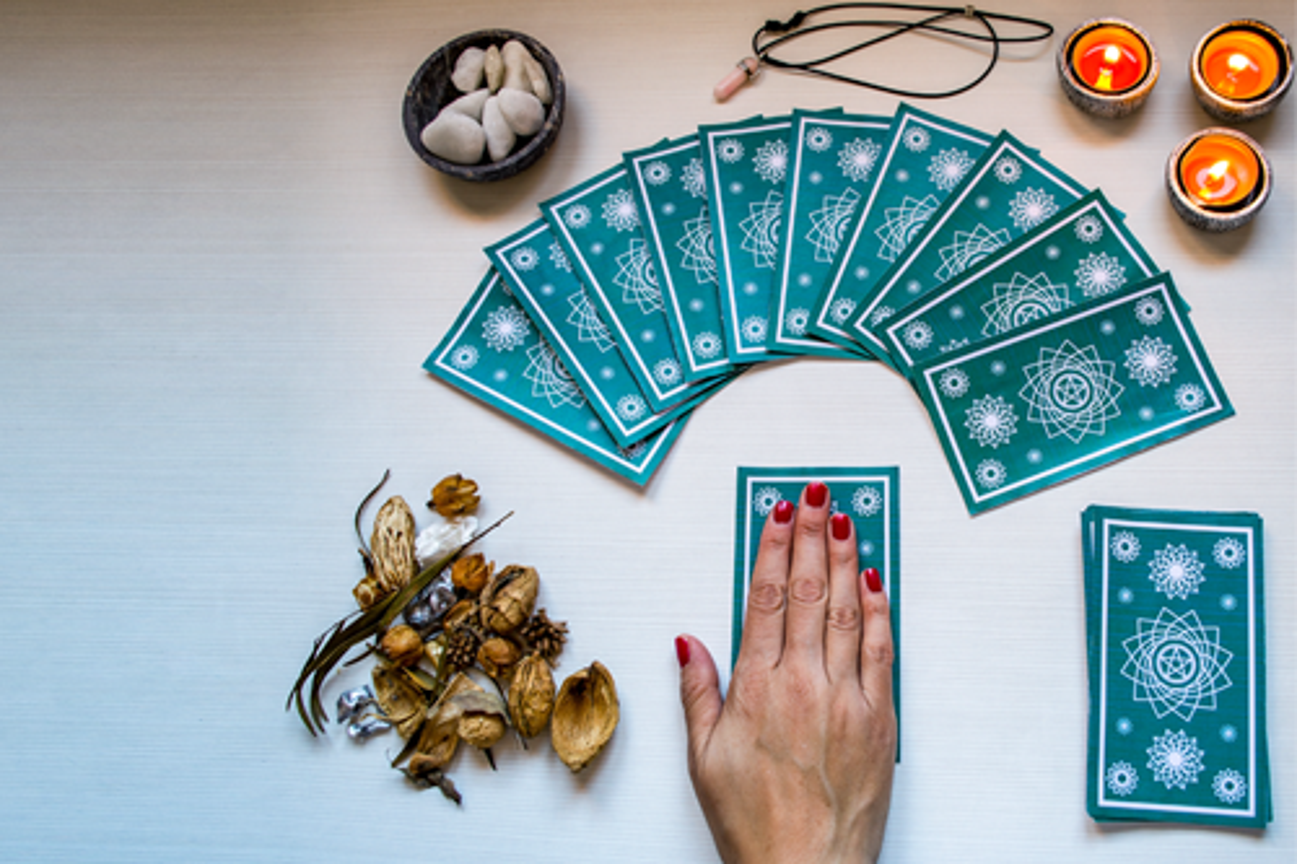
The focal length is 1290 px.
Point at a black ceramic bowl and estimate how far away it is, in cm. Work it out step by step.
Position in the image: (447, 92)
Edges: (405, 97), (561, 118)
Size in pixels = √((561 − 405)² + (118 − 97)²) = 157 px
Physical size ≈ 6.9 cm
Distance from the camera = focal length × physical size / size in pixels = 1290 × 6.9 / 157 = 56.7 cm
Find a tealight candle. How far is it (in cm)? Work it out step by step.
Position in the image: (1108, 66)
Edges: (1062, 45), (1150, 86)
Size in pixels = √((1150 − 1062)² + (86 − 45)²) = 97 px
Physical size ≈ 4.1 cm
Distance from the camera = focal length × physical size / size in pixels = 1290 × 4.1 / 97 = 54.5 cm
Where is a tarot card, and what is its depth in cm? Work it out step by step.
Position in the image: (1176, 668)
Edges: (1171, 512), (1184, 821)
Size in pixels = √((1184 − 1171)² + (821 − 512)²) = 309 px
Physical size ≈ 11.8 cm
Distance from the camera = focal length × physical size / size in pixels = 1290 × 11.8 / 309 = 49.3 cm
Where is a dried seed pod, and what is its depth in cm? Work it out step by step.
Position in the image: (584, 714)
Edges: (571, 769), (600, 662)
Size in pixels = √((600 − 571)² + (769 − 662)²) = 111 px
Physical size ≈ 4.4 cm
Distance from the camera = focal length × physical size / size in pixels = 1290 × 4.4 / 111 = 51.1 cm
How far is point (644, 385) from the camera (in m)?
0.536
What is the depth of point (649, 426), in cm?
53.2
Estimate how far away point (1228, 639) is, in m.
0.495
